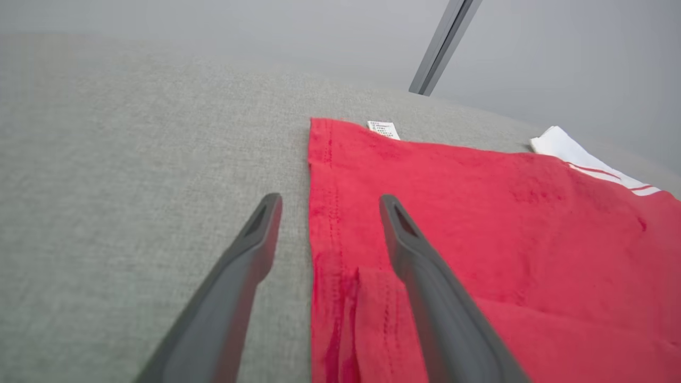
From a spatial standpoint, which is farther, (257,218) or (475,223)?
(475,223)

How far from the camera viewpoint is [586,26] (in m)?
0.540

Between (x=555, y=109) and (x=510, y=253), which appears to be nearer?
(x=510, y=253)

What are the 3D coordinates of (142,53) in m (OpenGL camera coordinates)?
(-0.200, 0.133, -0.257)

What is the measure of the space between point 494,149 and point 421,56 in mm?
415

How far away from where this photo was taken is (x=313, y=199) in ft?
0.517

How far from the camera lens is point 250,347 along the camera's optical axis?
0.103m

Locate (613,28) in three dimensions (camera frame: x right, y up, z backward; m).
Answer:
(0.608, 0.347, -0.540)

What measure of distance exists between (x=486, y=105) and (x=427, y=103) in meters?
0.468

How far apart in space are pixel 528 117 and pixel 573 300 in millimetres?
709

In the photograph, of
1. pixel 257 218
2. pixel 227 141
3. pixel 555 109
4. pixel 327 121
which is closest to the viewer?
pixel 257 218

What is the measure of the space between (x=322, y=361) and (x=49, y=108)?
239mm

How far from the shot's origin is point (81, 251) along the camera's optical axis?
0.365 ft

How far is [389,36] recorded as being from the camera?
556mm

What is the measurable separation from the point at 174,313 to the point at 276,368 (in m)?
0.047

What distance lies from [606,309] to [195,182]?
0.857 feet

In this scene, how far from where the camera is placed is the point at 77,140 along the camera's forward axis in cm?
15.4

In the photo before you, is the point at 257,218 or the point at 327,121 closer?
the point at 257,218

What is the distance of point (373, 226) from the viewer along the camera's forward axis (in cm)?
15.4

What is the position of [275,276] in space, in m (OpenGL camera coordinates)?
(-0.031, -0.044, -0.124)

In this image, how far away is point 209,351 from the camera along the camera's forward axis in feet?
0.177

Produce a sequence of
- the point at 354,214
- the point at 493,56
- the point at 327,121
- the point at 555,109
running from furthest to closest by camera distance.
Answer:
the point at 555,109 → the point at 493,56 → the point at 327,121 → the point at 354,214

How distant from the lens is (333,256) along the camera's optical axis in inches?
5.23
